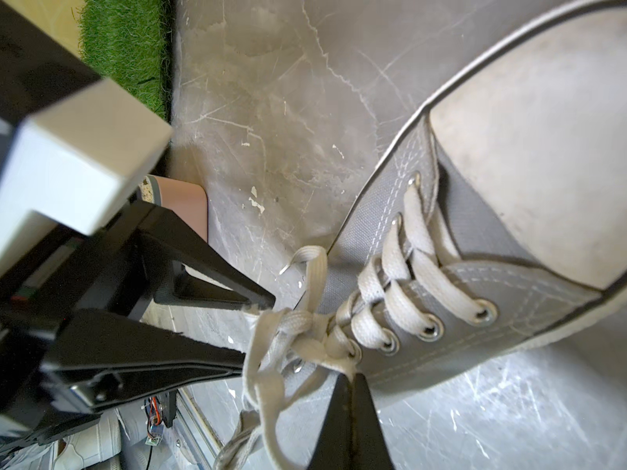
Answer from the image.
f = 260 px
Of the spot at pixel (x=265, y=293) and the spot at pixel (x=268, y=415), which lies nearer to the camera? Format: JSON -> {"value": "spot at pixel (x=268, y=415)"}
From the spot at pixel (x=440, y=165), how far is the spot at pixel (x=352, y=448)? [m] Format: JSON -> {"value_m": 0.080}
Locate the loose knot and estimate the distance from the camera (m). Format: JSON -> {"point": [308, 325], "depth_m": 0.110}
